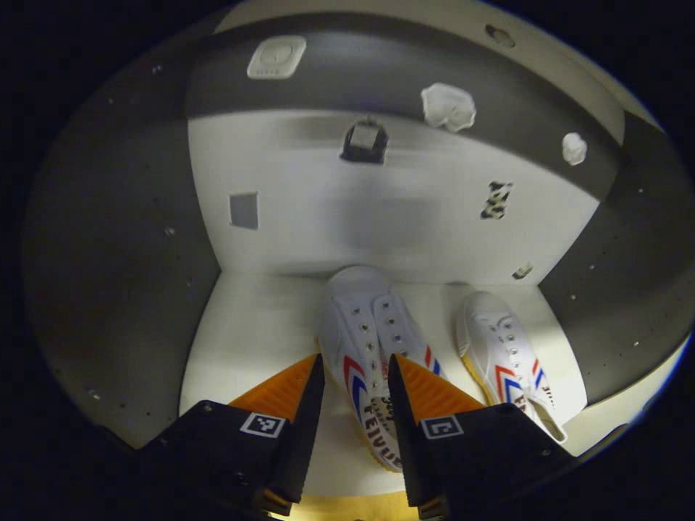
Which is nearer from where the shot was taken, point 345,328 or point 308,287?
point 345,328

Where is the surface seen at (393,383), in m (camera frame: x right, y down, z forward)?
(0.024, 0.077, 0.109)

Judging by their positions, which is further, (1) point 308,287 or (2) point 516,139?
(1) point 308,287

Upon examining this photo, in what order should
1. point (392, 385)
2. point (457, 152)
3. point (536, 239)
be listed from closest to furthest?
point (392, 385)
point (457, 152)
point (536, 239)

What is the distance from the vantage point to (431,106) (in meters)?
0.129

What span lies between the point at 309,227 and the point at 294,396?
6.60 inches

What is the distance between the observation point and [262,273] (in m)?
0.256

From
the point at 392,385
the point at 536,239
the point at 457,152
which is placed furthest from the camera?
the point at 536,239

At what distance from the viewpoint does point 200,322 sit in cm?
19.1

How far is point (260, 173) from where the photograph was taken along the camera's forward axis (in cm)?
17.3

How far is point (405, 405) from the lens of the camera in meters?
0.083

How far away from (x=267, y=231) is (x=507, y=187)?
0.247 meters

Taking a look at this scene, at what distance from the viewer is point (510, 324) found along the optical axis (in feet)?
0.642

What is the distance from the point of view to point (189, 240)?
0.173 meters

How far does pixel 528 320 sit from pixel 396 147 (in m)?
0.300

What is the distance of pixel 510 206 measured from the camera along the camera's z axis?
19.9cm

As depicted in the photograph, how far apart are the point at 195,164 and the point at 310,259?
0.161 m

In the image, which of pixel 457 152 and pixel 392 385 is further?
pixel 457 152

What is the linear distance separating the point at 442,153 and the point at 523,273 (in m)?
0.256

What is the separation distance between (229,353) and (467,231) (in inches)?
10.89

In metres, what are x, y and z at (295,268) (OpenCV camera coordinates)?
(-0.058, 0.010, 0.253)

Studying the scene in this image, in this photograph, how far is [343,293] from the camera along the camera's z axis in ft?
0.701

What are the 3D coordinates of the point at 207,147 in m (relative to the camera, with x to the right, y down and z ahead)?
(-0.119, -0.107, 0.146)
